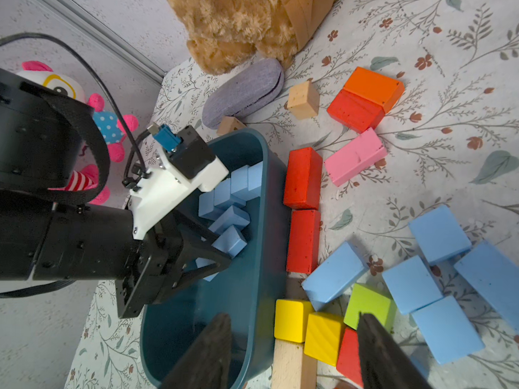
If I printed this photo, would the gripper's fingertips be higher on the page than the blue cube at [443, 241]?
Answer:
no
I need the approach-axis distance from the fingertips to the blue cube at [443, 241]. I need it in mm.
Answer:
76 millimetres
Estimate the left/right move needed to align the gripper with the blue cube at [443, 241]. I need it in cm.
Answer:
10.5 centimetres to the right
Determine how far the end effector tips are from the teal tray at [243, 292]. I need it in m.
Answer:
0.211 metres
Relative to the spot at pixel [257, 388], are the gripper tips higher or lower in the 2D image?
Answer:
higher
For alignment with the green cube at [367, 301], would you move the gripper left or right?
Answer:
right
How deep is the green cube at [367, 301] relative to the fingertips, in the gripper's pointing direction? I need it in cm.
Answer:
6.8 centimetres
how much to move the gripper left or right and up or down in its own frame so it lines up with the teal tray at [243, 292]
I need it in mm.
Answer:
63 millimetres to the left / 141 millimetres down
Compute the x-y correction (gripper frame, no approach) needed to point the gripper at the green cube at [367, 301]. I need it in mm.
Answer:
55 millimetres to the right / 65 millimetres down
